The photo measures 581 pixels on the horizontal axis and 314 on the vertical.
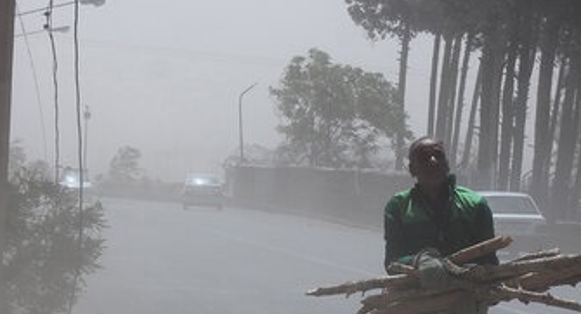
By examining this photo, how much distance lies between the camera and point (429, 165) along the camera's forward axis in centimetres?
665

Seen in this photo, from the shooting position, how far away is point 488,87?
50.7m

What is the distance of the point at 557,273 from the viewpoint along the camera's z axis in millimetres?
6272

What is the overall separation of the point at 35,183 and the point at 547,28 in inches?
1460

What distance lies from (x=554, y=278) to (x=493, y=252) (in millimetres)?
341

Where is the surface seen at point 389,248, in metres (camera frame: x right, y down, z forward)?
(0.43, 0.40, 6.91)

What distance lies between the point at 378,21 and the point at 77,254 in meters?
53.7

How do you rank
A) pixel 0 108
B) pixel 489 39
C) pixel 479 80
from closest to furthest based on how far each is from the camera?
pixel 0 108 < pixel 489 39 < pixel 479 80

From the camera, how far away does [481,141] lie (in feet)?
176

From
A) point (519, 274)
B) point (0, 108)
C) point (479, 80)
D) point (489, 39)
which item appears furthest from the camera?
point (479, 80)

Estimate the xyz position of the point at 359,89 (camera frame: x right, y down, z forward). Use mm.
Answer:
(3371, -3287, 77639)

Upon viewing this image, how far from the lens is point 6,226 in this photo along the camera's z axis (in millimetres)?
12609

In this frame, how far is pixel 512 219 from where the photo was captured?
34.7 meters

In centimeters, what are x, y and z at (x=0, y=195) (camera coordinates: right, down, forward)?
(-217, 29, 1210)

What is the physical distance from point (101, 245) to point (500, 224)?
21438 mm

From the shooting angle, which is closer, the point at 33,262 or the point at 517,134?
the point at 33,262

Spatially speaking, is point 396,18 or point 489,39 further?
point 396,18

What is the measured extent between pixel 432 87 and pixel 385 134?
35.6 feet

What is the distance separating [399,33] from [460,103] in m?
5.31

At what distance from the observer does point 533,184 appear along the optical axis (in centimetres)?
4823

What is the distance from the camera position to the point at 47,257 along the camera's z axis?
13.6 m

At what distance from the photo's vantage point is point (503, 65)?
52830 millimetres

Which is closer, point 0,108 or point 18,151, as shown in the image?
point 0,108
